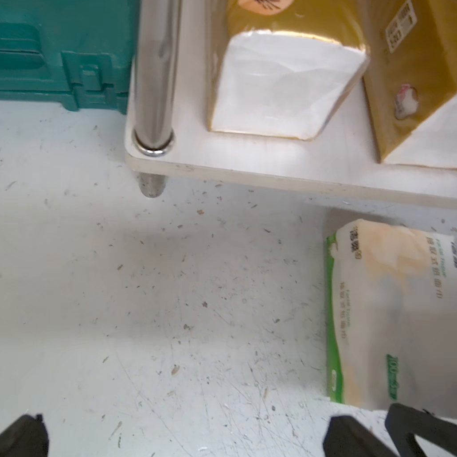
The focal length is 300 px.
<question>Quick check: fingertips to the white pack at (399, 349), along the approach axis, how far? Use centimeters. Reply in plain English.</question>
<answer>In the pointing direction, the distance still to close between the jaws and the white pack at (399, 349) is 10.0 centimeters.</answer>
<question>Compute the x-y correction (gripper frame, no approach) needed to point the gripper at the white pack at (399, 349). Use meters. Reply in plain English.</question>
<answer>To line the gripper up with the white pack at (399, 349) in its own frame, it should move 0.151 meters to the right and 0.059 meters down.</answer>
